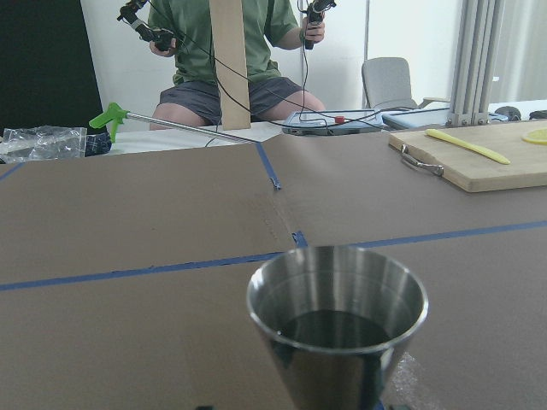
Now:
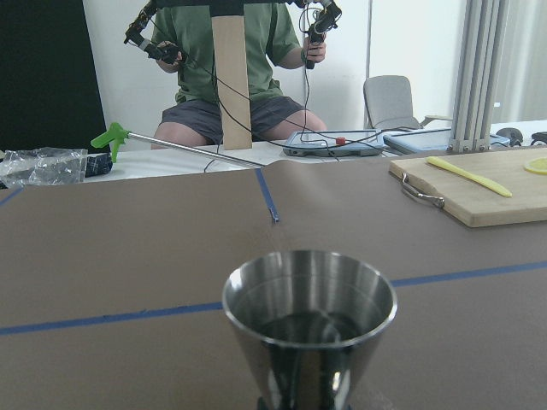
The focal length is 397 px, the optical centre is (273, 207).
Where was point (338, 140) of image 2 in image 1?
[336, 119]
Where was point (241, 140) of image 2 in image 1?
[240, 120]
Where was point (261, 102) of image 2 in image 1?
[259, 82]
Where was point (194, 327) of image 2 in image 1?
[201, 281]
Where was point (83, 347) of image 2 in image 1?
[94, 300]
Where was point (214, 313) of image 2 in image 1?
[221, 269]
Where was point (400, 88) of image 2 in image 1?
[398, 70]
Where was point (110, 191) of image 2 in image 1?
[112, 164]
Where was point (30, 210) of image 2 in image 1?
[33, 182]
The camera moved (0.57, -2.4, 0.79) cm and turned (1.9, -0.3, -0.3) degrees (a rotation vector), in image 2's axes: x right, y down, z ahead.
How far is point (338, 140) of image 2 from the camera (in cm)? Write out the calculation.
Match in image 1: (336, 119)
Lens distortion: small
Corrected for the turn = (336, 119) rotated by (-1.9, 0.3, 0.3) degrees = (338, 133)
Parallax in y = 133 − 140 = -7 px, too small to triangulate
Depth by eye ≈ 114.4 cm
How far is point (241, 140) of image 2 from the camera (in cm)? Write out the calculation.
Match in image 1: (240, 120)
Lens distortion: small
Corrected for the turn = (240, 120) rotated by (-1.9, 0.3, 0.3) degrees = (243, 134)
Parallax in y = 134 − 140 = -6 px, too small to triangulate
Depth by eye ≈ 128.4 cm
